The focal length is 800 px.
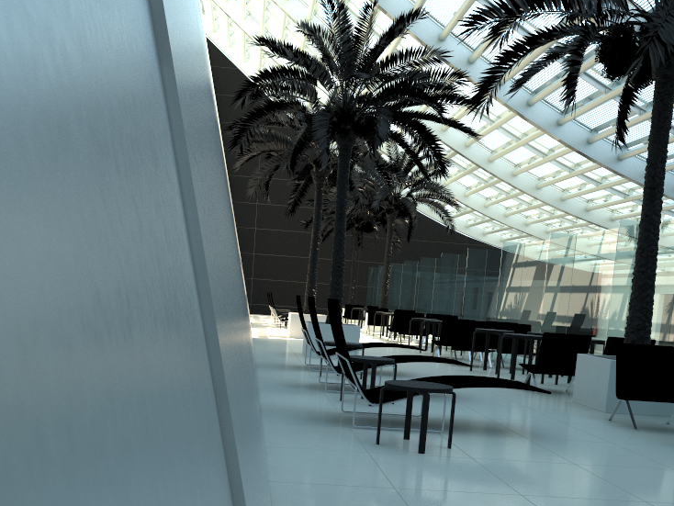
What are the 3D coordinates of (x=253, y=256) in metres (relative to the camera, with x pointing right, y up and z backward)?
(-4.14, -0.20, -40.16)

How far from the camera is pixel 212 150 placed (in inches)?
148

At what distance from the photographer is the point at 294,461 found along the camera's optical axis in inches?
216

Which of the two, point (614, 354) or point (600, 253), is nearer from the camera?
point (614, 354)

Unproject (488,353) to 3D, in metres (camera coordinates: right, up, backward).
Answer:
(2.81, -1.86, -14.97)

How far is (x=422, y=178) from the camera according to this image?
28820 mm

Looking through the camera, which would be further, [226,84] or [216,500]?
[226,84]

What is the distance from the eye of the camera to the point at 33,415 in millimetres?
253

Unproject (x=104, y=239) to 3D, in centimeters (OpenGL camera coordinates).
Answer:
(-13, 1, -46)

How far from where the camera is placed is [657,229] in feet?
34.1

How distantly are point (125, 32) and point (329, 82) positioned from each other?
14.6m

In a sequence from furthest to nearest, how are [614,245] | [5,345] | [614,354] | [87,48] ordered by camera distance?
[614,245] → [614,354] → [87,48] → [5,345]

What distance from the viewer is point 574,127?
2254cm

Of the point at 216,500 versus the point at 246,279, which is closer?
the point at 216,500

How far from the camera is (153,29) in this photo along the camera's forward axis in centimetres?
124

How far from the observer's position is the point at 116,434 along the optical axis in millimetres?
385

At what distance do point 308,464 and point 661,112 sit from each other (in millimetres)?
7272

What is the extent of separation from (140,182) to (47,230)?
1.27ft

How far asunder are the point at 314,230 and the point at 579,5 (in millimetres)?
11841

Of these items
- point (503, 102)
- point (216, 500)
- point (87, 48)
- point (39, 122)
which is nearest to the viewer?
point (39, 122)

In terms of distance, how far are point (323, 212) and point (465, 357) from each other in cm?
2117

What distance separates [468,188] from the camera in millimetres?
34728

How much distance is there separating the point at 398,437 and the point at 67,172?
6.66m
